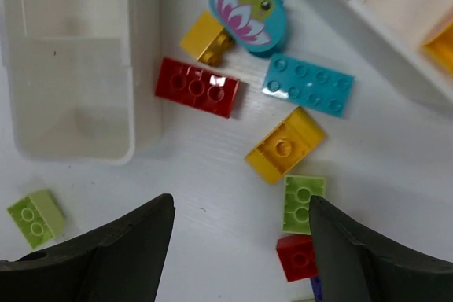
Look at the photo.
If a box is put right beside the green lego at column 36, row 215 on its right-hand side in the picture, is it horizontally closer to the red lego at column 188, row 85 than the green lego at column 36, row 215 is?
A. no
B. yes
B. yes
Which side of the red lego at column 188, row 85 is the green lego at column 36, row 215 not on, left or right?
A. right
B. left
A. right
